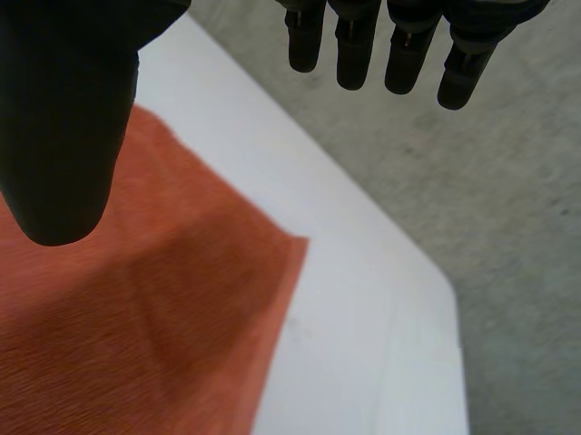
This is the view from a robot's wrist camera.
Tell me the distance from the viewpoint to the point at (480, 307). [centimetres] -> around 66.6 cm
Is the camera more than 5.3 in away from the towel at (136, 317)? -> yes
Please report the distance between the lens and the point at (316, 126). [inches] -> around 25.5 in
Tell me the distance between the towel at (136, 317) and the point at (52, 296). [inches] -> around 2.0 in
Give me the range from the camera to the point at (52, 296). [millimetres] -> around 207 mm
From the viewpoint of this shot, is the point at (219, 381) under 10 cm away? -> no
